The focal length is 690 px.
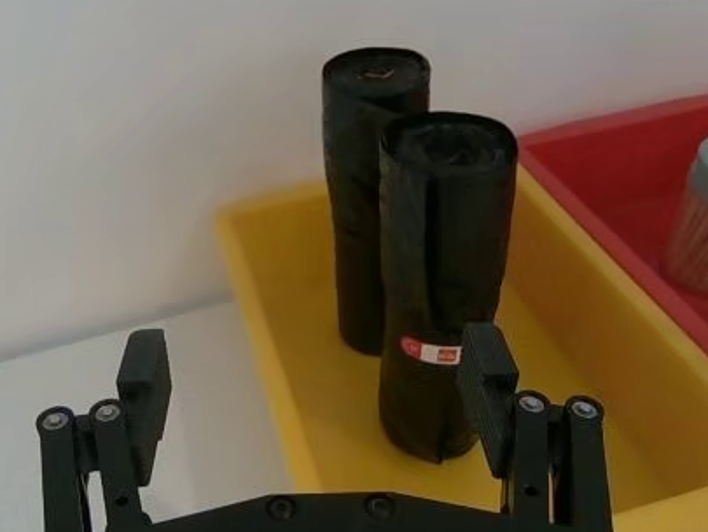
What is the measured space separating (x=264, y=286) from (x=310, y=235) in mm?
43

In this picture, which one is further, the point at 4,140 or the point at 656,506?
the point at 4,140

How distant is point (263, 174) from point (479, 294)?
0.171m

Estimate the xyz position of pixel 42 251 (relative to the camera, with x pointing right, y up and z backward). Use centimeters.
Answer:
(-17.4, 0.8, -37.1)

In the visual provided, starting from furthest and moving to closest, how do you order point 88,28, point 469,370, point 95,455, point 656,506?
point 88,28 > point 656,506 > point 469,370 > point 95,455

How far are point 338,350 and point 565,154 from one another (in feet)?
0.651

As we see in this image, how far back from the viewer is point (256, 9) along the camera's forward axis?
335 millimetres

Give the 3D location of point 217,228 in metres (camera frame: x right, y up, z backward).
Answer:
(-0.076, 0.021, -0.377)

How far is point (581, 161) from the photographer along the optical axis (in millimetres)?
464

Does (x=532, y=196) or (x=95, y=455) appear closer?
(x=95, y=455)

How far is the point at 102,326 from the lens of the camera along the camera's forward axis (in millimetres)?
419

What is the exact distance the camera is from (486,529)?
113 millimetres

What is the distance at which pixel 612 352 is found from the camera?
33.9 centimetres

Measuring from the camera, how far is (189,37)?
329 mm

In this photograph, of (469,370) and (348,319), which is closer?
(469,370)

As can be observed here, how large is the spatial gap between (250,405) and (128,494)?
244 millimetres

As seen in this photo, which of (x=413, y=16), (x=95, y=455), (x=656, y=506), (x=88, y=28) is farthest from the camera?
(x=413, y=16)

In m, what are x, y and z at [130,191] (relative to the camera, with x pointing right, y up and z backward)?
(-0.123, 0.041, -0.369)

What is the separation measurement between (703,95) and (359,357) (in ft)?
0.987

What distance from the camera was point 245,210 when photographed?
38.5 centimetres

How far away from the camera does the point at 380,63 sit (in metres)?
0.315

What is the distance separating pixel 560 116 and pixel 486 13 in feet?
0.329

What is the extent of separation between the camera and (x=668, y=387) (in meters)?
0.304
